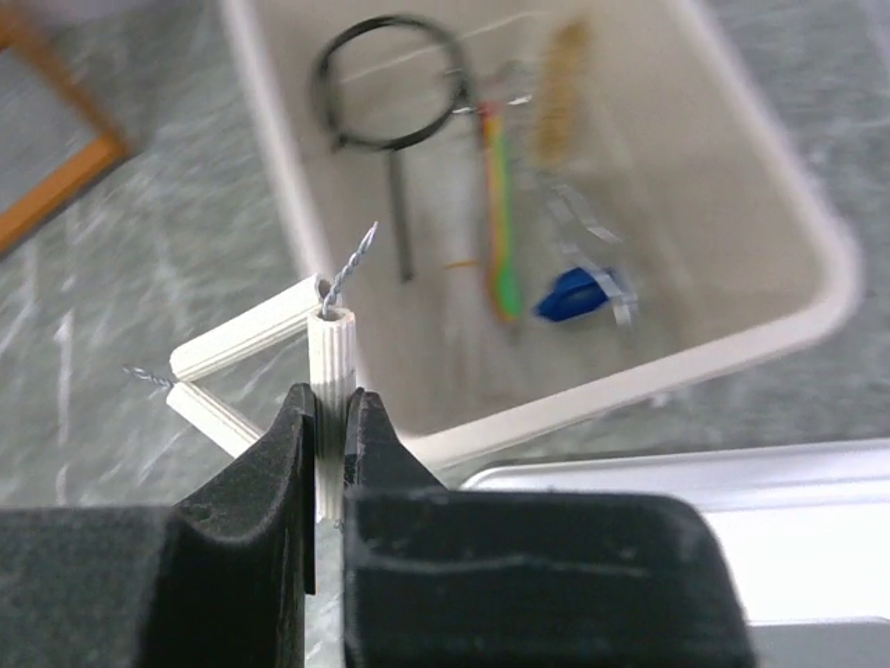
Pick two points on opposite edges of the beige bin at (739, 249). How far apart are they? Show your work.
Real size ≈ 21.5 cm
Edge pixels: (292, 247), (754, 94)
Size in pixels = √((754 - 292)² + (247 - 94)²) = 487 px
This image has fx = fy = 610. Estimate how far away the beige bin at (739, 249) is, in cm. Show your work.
Depth = focal length · real size / size in pixels = 610 · 21.5 / 487 = 26.9 cm
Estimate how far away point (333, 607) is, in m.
0.054
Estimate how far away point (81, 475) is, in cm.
41.6
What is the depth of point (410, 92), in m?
0.451
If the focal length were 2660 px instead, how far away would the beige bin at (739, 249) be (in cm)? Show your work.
Depth = focal length · real size / size in pixels = 2660 · 21.5 / 487 = 117.4 cm
